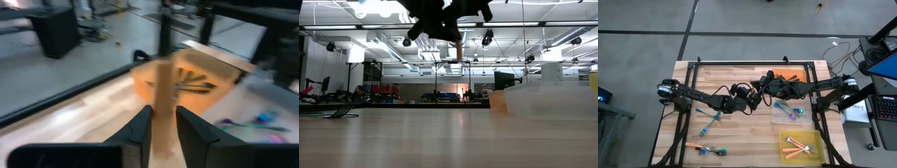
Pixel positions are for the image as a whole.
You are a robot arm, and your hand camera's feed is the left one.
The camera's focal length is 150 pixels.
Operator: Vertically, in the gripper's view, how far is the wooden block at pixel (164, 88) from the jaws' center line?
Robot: Up by 0.017 m
